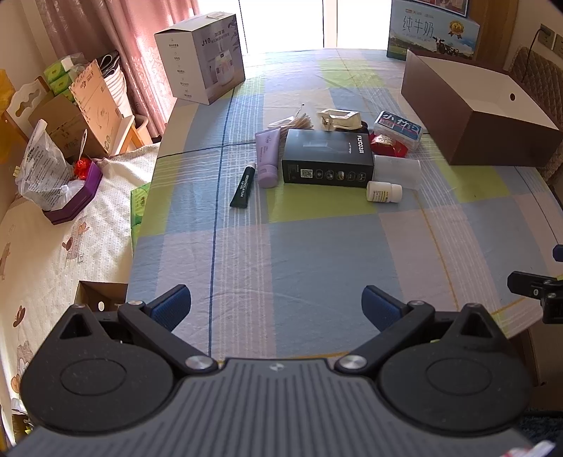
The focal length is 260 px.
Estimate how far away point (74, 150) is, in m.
0.859
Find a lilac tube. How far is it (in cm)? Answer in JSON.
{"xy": [268, 138], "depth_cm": 39.8}
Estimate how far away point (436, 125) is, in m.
0.398
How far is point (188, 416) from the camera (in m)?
0.041
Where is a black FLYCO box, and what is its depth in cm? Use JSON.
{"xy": [315, 156], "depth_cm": 34.7}
